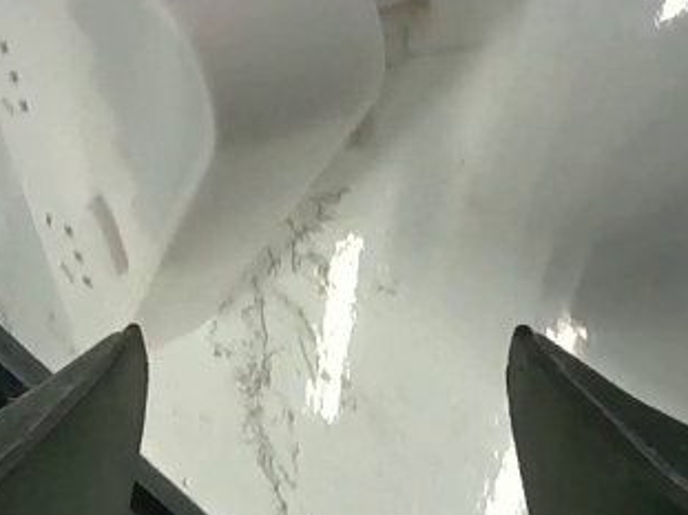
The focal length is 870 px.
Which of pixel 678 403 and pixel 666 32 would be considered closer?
pixel 666 32

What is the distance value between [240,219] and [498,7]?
2.17 inches

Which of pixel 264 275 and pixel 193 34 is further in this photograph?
pixel 264 275

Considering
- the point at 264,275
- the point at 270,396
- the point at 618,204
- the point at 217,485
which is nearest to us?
the point at 618,204

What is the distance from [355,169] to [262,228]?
0.03m

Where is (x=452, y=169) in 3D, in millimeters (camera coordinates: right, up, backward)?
(20, 16, -158)

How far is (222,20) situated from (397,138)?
59 millimetres

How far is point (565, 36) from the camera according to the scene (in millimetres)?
132

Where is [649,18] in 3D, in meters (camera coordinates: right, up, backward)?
(0.043, 0.034, -0.122)

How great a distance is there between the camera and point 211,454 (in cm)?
26.8

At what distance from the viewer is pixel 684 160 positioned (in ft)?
0.42

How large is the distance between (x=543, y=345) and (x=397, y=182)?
0.161ft

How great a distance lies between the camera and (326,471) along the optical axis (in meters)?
0.23

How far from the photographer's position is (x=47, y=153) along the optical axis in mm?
175

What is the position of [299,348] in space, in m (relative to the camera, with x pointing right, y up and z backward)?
(-0.011, -0.022, -0.214)

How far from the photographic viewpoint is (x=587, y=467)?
10.4 centimetres

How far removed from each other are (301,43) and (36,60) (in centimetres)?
6.3

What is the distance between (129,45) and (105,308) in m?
0.08

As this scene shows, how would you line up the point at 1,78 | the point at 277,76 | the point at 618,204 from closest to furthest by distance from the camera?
the point at 277,76 → the point at 618,204 → the point at 1,78

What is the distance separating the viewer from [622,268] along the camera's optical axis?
0.14m

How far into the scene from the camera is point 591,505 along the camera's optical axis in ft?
0.34

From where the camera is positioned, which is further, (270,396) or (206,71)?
(270,396)

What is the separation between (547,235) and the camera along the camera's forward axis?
0.15m
